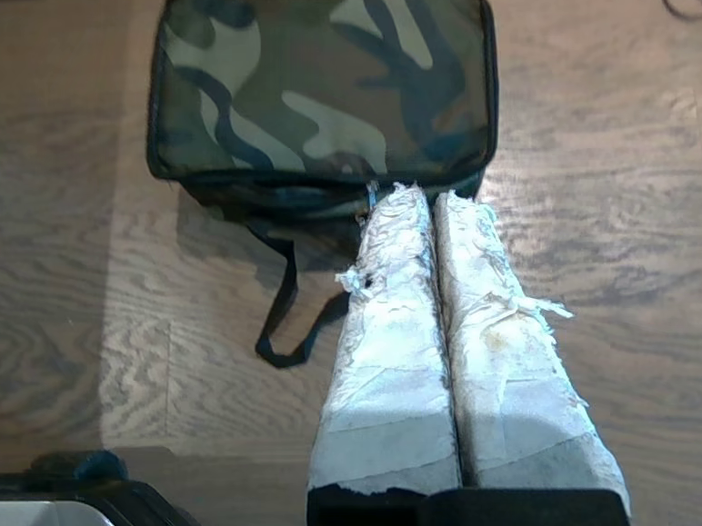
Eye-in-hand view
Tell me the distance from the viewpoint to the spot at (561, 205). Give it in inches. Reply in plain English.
The camera is separated from the spot at (561, 205) by 25.9 inches.
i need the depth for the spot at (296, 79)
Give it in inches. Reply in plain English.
The distance between the camera and the spot at (296, 79) comes out to 20.6 inches.
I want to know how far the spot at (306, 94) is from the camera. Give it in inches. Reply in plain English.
Looking through the camera, the spot at (306, 94) is about 20.5 inches away.
